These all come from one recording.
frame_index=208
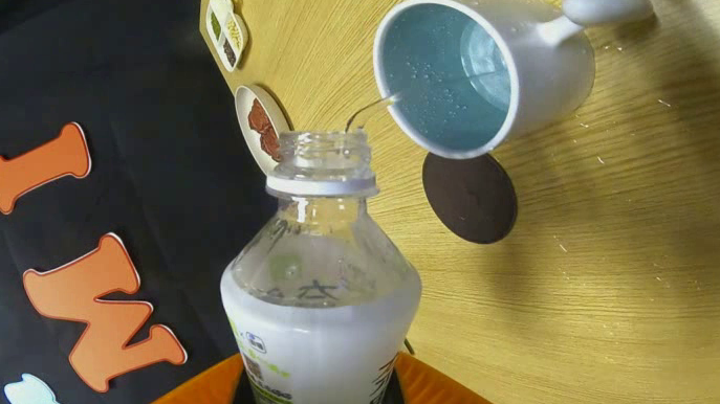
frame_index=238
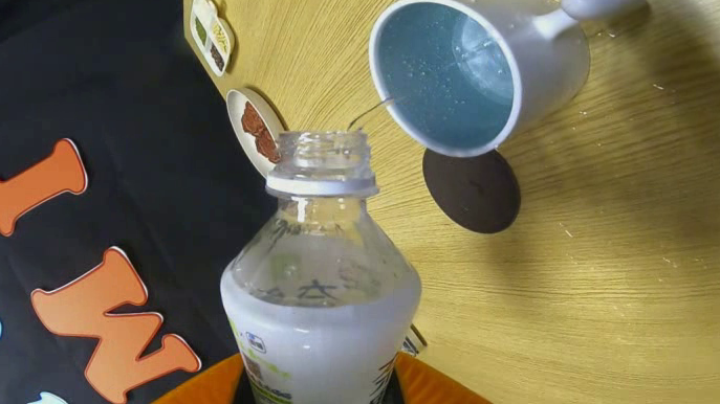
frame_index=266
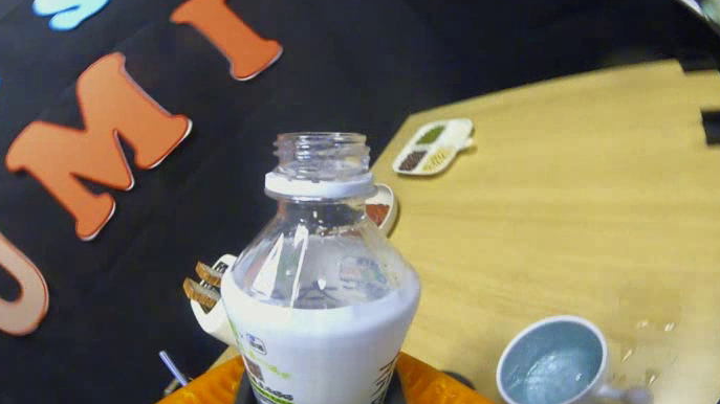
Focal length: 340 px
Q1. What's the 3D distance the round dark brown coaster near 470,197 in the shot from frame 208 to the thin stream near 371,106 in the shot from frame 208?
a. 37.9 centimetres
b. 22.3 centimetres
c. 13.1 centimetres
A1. c

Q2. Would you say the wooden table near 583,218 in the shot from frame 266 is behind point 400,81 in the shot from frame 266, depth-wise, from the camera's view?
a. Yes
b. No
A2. b

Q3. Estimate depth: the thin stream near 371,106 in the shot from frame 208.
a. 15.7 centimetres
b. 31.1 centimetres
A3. b

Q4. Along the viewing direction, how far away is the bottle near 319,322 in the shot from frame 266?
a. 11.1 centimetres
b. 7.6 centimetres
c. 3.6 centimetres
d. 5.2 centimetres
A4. b

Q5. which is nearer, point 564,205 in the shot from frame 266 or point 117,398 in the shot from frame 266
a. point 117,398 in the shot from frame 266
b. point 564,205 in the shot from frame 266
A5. b

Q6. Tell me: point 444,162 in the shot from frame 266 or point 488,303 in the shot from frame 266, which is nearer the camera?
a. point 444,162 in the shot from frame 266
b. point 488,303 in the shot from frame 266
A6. b

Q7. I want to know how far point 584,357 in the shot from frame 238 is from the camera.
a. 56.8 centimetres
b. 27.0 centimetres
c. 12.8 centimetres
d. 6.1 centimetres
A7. b

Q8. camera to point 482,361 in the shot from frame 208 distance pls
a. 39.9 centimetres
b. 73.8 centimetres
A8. a

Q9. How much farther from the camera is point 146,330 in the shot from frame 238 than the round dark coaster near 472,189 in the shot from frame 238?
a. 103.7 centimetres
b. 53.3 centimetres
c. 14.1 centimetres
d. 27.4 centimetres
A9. d

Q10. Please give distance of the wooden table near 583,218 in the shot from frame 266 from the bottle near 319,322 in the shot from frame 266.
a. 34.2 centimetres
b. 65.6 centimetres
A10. a

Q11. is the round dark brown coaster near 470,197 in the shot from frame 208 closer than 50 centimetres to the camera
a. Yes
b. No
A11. a

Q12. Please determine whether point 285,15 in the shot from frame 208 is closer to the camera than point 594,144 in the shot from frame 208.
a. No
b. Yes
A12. a

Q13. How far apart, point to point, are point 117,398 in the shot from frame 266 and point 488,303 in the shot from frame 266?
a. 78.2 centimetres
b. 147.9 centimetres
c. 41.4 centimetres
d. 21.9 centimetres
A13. a

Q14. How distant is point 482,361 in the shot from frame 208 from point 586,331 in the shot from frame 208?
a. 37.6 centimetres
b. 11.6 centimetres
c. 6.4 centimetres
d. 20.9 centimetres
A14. d

